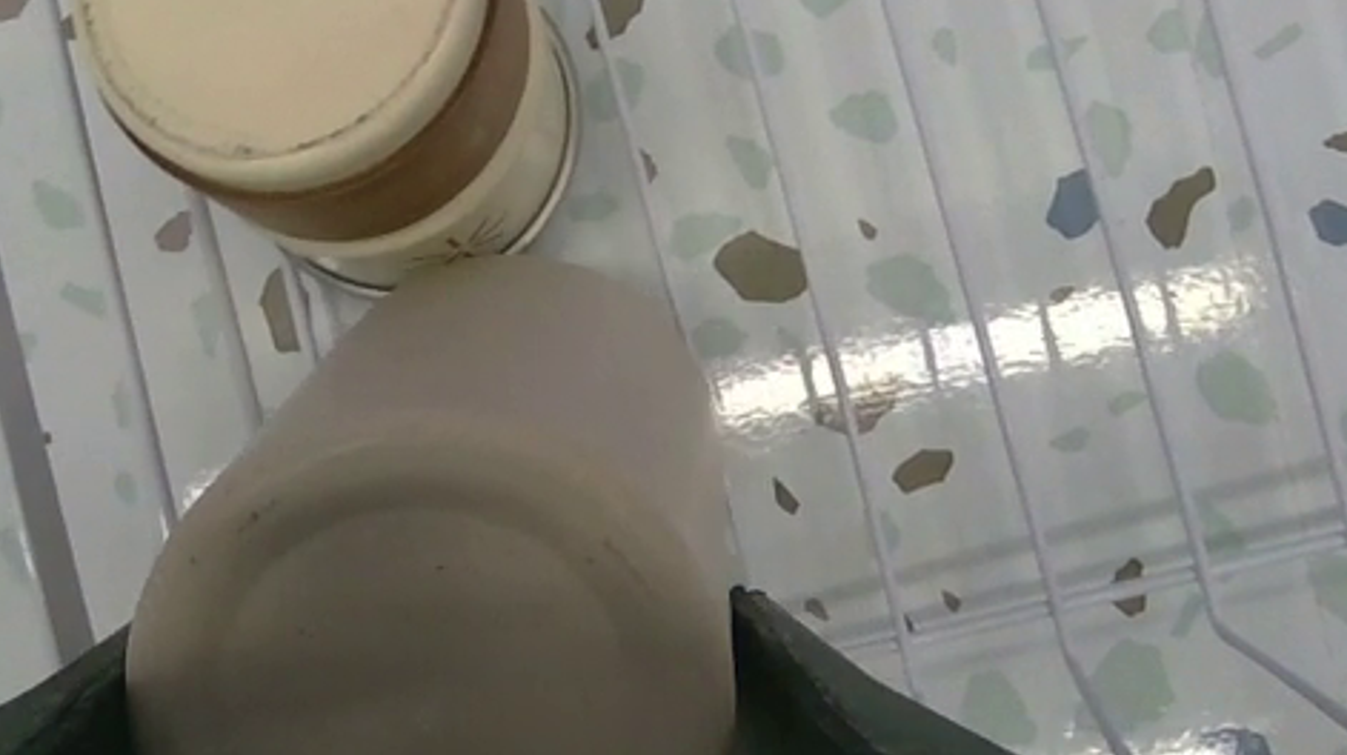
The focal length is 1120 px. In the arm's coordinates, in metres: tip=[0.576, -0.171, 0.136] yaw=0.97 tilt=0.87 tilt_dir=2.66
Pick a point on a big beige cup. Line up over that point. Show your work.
Big beige cup: at (430, 659)
Going straight down, the gripper lands at: (471, 610)
Error right in the picture ≈ 0.003 m
Error up in the picture ≈ 0.001 m
Picture right, in the arm's axes = (cos(yaw), sin(yaw)) = (cos(0.97), sin(0.97)) = (0.565, 0.825)
Picture up, in the arm's axes = (-sin(yaw), cos(yaw)) = (-0.825, 0.565)
Move = error right · picture right + error up · picture up = 0.003 · (0.565, 0.825) + 0.001 · (-0.825, 0.565) = (0.001, 0.003) m
New position = tip + move = (0.576, -0.171) + (0.001, 0.003) = (0.577, -0.168) m
Length of the move = √(0.001² + 0.003²) = 0.003 m
Already lined up (within 0.02 m)? 0.003 < 0.02, so yes
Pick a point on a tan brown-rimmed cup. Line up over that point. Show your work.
Tan brown-rimmed cup: at (316, 32)
Going straight down, the gripper lands at: (471, 610)
Error right in the picture ≈ -0.024 m
Error up in the picture ≈ 0.082 m
Picture right, in the arm's axes = (cos(yaw), sin(yaw)) = (cos(0.97), sin(0.97)) = (0.565, 0.825)
Picture up, in the arm's axes = (-sin(yaw), cos(yaw)) = (-0.825, 0.565)
Move = error right · picture right + error up · picture up = -0.024 · (0.565, 0.825) + 0.082 · (-0.825, 0.565) = (-0.081, 0.027) m
New position = tip + move = (0.576, -0.171) + (-0.081, 0.027) = (0.495, -0.144) m
Length of the move = √((-0.081)² + 0.027²) = 0.085 m
Already lined up (within 0.02 m)? 0.085 ≥ 0.02, so no
